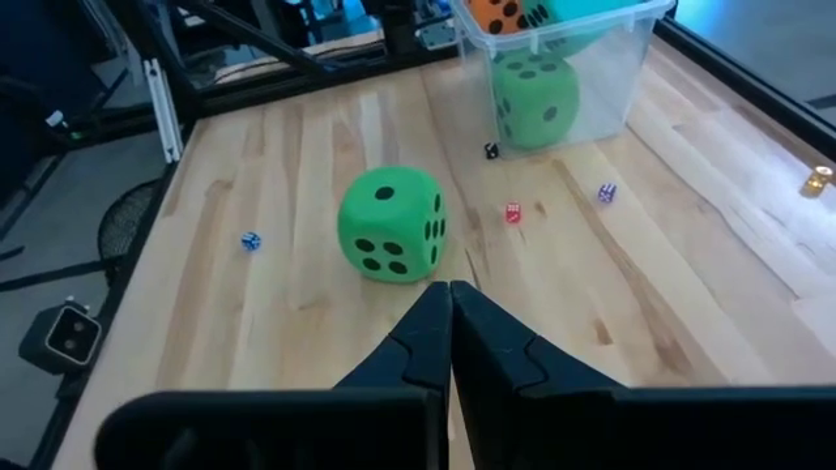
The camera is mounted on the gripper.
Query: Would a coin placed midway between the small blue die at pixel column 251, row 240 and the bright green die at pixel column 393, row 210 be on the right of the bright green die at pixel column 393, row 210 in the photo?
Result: no
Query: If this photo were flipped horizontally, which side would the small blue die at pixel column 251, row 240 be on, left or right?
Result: right
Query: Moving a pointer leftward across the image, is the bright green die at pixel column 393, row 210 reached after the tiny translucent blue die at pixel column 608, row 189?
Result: yes
